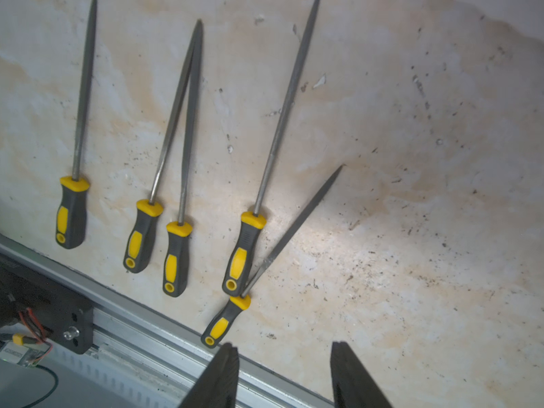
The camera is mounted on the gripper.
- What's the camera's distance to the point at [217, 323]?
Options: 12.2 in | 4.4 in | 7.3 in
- 7.3 in
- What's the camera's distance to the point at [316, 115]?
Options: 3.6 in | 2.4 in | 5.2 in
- 5.2 in
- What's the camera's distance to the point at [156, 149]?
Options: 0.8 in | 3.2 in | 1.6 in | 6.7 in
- 6.7 in
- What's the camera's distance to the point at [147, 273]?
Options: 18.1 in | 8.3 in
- 8.3 in
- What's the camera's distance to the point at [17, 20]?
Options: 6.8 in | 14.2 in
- 6.8 in
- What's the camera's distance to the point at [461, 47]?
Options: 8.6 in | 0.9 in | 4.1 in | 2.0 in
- 4.1 in
